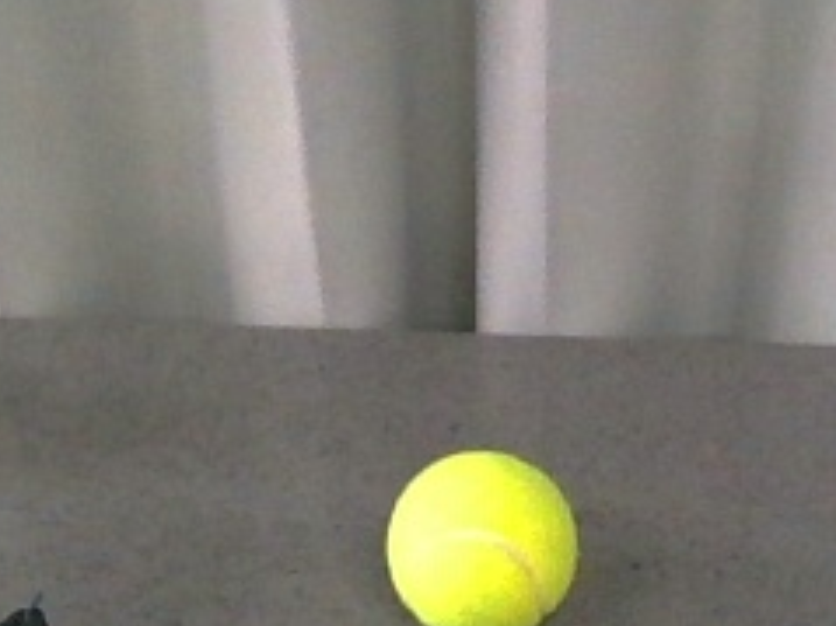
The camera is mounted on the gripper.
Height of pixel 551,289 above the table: 0.032 m.
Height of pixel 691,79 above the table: 0.136 m.
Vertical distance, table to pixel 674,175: 0.088 m.
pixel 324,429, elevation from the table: 0.000 m.
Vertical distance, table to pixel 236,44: 0.152 m.
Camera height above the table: 0.346 m.
